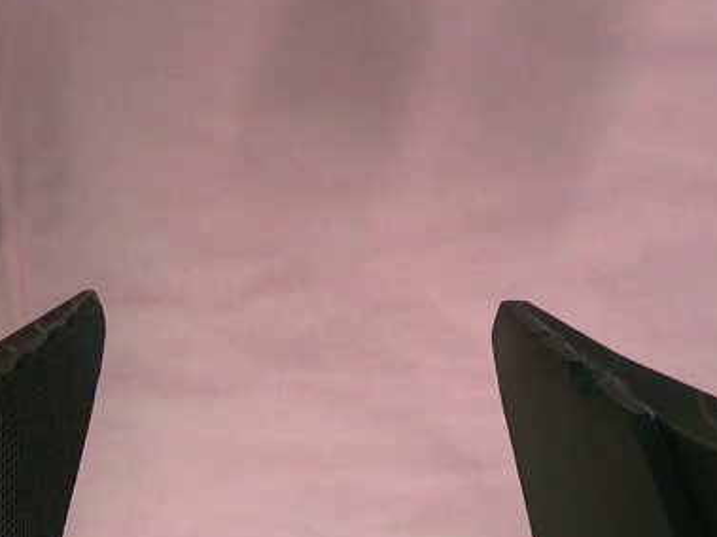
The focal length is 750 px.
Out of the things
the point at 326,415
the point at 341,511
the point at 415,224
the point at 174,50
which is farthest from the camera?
the point at 341,511

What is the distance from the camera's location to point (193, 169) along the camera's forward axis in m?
0.197

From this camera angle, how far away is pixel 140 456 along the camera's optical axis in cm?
25.1

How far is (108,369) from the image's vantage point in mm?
233

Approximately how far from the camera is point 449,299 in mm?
215

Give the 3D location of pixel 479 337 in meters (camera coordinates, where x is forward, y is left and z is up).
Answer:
(0.222, -0.035, -0.020)

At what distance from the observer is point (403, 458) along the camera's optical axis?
0.247 metres

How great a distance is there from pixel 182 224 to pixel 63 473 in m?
0.094

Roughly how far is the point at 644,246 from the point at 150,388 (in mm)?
153

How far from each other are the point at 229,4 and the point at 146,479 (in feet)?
0.539

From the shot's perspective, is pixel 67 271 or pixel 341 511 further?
pixel 341 511

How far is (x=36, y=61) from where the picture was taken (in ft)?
0.599

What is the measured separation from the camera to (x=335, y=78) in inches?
7.21

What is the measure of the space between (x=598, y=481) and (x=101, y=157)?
150 millimetres

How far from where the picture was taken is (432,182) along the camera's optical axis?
197 millimetres

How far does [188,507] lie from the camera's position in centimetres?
26.3

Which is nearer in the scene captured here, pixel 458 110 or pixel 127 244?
pixel 458 110

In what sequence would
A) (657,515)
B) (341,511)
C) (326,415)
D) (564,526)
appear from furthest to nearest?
(341,511), (326,415), (564,526), (657,515)

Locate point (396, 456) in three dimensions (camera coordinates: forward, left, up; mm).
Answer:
(247, -12, -61)

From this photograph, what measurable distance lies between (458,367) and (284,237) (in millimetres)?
67

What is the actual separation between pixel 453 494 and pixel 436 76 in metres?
0.142

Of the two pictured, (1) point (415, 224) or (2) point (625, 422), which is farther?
(1) point (415, 224)

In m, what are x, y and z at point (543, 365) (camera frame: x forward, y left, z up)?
(0.123, -0.030, -0.016)
